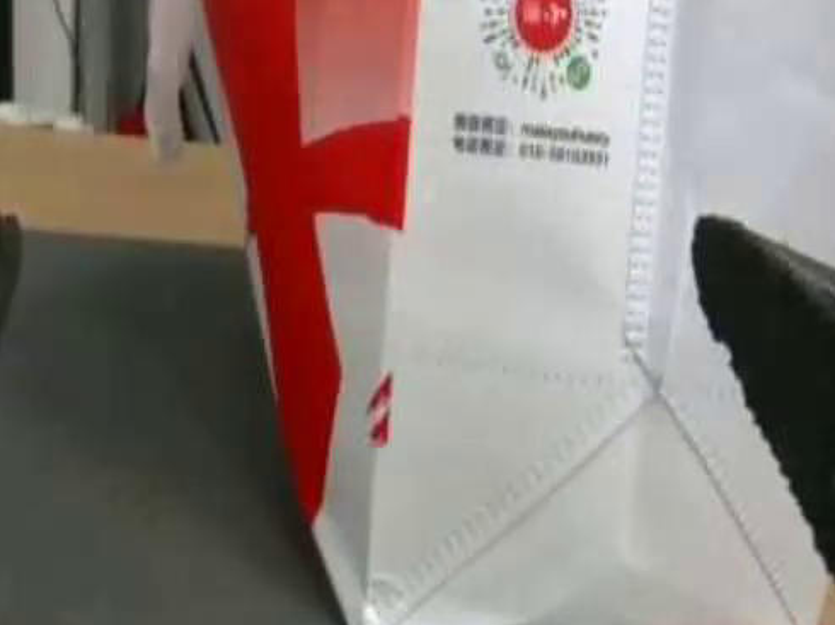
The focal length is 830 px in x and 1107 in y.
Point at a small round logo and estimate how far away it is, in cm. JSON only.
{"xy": [542, 12], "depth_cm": 29.8}
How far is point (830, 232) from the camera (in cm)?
30.9
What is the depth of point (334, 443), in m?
0.342
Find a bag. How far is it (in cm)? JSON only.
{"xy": [573, 140], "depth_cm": 30.3}
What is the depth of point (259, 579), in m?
0.364
